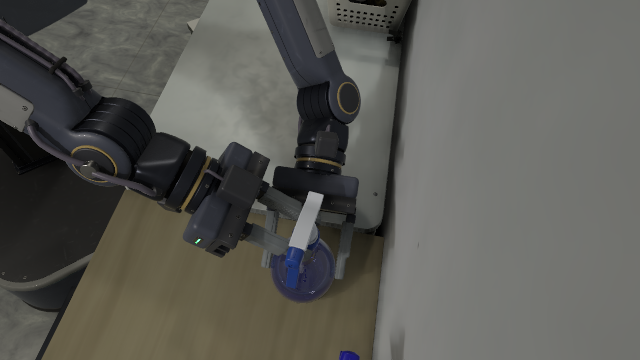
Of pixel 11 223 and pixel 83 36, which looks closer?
pixel 11 223

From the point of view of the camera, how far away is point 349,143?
2.375 ft

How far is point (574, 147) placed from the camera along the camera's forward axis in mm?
161

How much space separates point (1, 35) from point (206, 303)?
1.234ft

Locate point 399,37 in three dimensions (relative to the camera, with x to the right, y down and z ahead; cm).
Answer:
(15.8, -28.4, 86.8)

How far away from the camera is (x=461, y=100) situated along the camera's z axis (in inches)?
13.45

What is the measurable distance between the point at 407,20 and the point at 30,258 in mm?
1043

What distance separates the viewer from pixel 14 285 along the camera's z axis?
40.21 inches

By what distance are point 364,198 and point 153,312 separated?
33.6 cm

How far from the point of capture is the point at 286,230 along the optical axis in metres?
0.645

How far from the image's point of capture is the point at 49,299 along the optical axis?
3.609 feet

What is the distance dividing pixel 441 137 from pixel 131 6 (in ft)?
6.506

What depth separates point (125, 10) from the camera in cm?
194.4

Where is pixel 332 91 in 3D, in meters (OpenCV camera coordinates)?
(0.016, -0.114, 0.560)

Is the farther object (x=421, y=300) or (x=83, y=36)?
(x=83, y=36)

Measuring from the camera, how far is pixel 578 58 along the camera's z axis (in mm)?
170

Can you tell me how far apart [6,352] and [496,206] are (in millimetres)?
1403

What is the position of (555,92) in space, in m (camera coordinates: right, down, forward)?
(0.099, -0.037, 0.184)

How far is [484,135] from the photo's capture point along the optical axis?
0.269m

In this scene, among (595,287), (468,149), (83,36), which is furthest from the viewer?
(83,36)

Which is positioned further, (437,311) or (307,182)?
(307,182)

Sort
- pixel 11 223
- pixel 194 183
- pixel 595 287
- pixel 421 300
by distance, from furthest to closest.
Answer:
pixel 11 223
pixel 194 183
pixel 421 300
pixel 595 287

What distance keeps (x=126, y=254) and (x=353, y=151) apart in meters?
0.374
